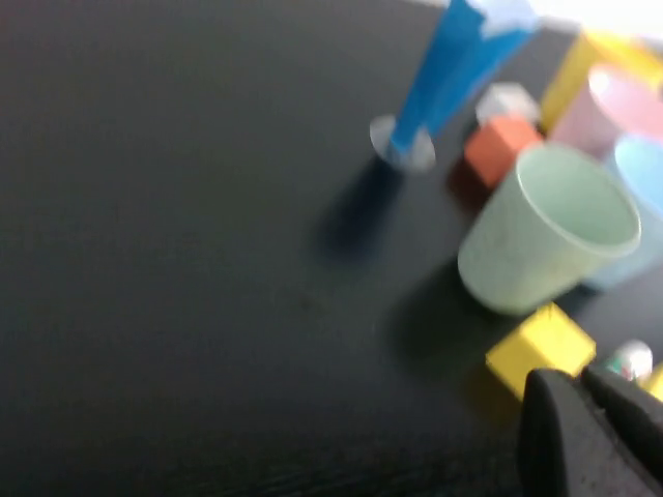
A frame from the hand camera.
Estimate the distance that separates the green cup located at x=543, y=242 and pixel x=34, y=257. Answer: 25.4 cm
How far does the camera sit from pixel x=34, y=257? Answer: 30.3 cm
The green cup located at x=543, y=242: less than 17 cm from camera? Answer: no
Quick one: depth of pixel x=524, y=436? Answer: 11.5 cm
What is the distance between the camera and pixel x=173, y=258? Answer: 33.1 cm
